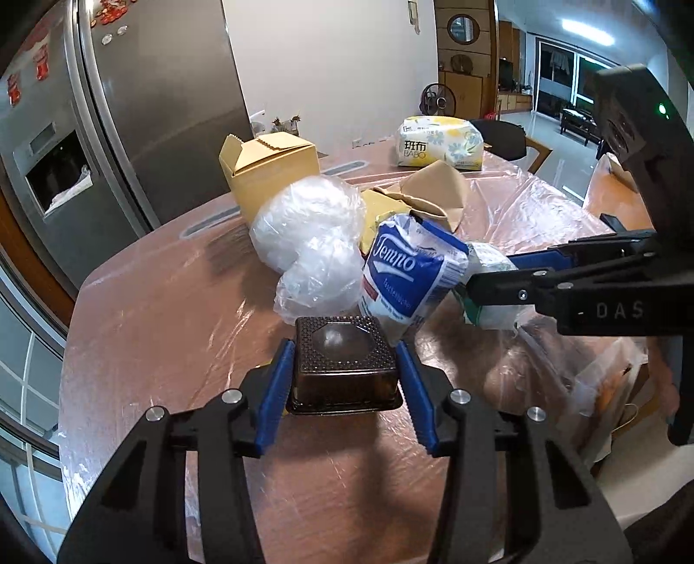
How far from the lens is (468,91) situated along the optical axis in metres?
2.626

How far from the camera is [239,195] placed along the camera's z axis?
0.196 meters

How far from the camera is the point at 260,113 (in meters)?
1.132

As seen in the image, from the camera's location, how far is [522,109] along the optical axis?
147.72 inches

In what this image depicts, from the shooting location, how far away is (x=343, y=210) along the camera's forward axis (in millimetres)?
175

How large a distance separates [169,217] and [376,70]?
1.825m

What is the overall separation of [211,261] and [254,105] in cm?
150.9

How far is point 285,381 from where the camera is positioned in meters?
0.095

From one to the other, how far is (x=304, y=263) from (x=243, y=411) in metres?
0.095

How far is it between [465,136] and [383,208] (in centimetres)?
20.4

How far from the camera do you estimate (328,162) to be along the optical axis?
36.6 cm

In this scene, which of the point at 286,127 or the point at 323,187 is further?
the point at 286,127

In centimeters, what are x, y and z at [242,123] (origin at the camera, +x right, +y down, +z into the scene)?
(-35.0, -55.1, 74.5)

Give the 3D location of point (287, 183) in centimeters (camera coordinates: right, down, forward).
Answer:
(-4.8, -8.5, 20.9)

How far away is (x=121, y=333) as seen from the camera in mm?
194

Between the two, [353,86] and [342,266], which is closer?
[342,266]

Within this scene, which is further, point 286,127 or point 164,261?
point 286,127

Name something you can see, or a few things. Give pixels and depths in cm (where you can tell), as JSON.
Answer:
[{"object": "rounded brown wooden worktop", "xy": [143, 329], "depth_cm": 19.5}, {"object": "tall stainless-steel fridge", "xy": [143, 113]}]
